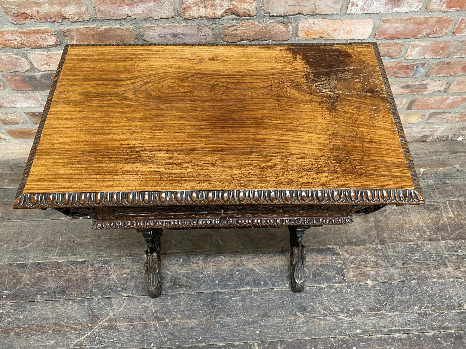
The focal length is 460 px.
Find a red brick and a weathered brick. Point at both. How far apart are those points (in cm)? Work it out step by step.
Red brick: pixel (414, 27), depth ≈ 136.1 cm
Weathered brick: pixel (335, 29), depth ≈ 136.0 cm
Gap across the image ≈ 23.4 cm
Depth gap = 136.1 - 136.0 = 0.1 cm
Total distance = √(gap across the image² + depth gap²) = √(23.4² + 0.1²) = 23.4 cm
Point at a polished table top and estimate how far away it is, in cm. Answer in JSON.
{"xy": [219, 129], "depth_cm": 106.4}
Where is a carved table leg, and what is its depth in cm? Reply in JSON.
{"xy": [152, 261], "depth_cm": 139.0}
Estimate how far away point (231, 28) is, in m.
1.341
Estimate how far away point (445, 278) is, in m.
1.438
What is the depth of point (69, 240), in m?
1.518
